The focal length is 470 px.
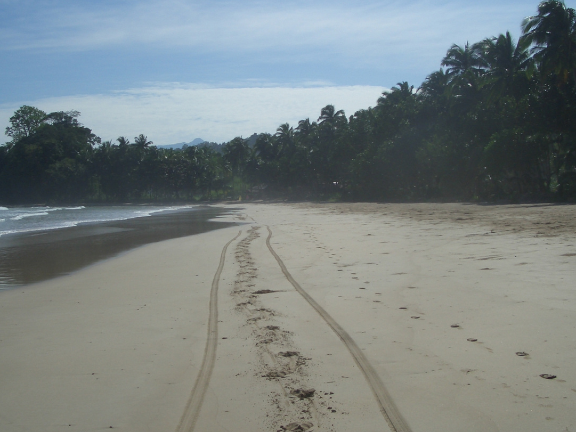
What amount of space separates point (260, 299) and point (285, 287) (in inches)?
27.4

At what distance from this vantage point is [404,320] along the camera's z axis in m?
5.05

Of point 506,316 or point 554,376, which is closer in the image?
point 554,376

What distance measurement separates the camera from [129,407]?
3.35 metres

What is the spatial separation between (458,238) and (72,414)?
9347mm

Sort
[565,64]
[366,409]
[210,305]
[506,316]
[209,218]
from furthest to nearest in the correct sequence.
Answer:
[209,218] > [565,64] > [210,305] > [506,316] > [366,409]

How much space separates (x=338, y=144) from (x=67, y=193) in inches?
1917

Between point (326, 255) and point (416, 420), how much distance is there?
21.6 feet

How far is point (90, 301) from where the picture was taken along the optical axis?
6737 mm

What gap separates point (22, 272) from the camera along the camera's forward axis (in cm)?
971

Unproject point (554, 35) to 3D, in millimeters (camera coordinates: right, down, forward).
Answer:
(13944, -9511, 25465)

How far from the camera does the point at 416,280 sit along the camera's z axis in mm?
6849

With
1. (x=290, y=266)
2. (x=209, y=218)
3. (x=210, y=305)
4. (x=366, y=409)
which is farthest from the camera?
(x=209, y=218)

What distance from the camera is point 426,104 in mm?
40439

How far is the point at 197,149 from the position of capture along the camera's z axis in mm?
75495

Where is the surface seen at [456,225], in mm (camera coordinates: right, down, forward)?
(4957, 256, 14330)

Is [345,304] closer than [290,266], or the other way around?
[345,304]

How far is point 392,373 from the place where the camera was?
3.75 metres

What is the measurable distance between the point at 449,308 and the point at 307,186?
181ft

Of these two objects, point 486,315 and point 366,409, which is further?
point 486,315

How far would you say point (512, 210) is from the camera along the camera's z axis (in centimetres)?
1869

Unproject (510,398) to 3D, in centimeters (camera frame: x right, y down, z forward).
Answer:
(147, 121, 329)

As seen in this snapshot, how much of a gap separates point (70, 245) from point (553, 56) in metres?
24.8
